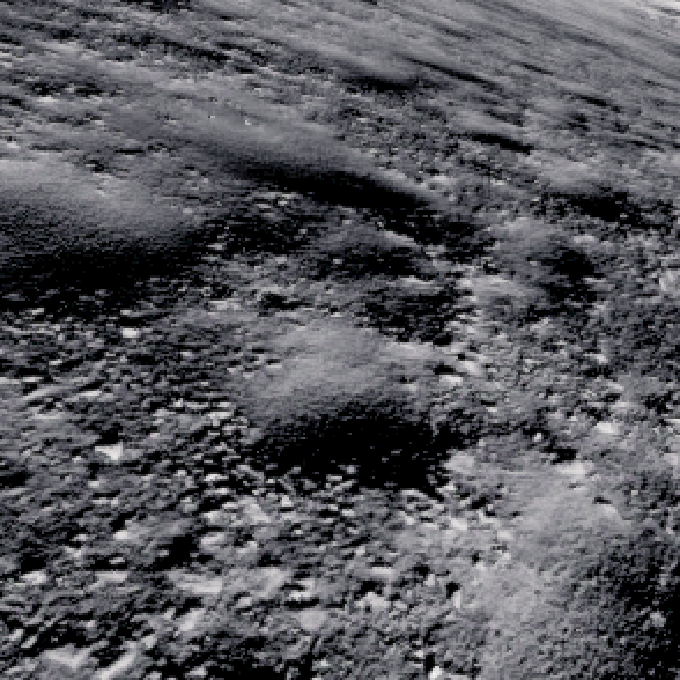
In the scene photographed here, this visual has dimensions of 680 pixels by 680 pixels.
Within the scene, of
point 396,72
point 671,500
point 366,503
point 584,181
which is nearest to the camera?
point 366,503

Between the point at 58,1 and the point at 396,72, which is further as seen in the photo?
the point at 396,72

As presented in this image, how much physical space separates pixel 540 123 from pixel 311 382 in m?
5.20

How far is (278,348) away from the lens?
2705mm

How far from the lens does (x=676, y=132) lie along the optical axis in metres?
8.86

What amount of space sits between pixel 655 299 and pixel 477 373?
1.84 meters

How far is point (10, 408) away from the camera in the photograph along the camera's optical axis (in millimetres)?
2114

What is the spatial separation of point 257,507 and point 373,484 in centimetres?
38

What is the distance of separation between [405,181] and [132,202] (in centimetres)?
185

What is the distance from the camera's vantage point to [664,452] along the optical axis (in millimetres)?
3004

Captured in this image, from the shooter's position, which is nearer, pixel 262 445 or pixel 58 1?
pixel 262 445

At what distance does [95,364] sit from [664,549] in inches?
75.4

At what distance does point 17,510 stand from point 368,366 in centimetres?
128

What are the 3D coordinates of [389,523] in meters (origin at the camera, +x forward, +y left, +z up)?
(2.24, -0.15, -0.49)

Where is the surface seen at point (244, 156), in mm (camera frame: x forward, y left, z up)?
(3933, 519, 1011)

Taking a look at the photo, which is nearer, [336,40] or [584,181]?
[584,181]

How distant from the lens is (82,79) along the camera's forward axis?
401 cm

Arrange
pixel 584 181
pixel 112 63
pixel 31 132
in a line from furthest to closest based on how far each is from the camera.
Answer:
pixel 584 181
pixel 112 63
pixel 31 132

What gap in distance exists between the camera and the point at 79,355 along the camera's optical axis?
7.72 ft

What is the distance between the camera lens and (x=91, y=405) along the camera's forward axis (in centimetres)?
221

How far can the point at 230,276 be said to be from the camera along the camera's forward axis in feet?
9.72

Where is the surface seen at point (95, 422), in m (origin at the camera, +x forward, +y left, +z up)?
(2.17, 0.67, -0.20)

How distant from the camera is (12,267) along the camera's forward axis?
2.57 metres
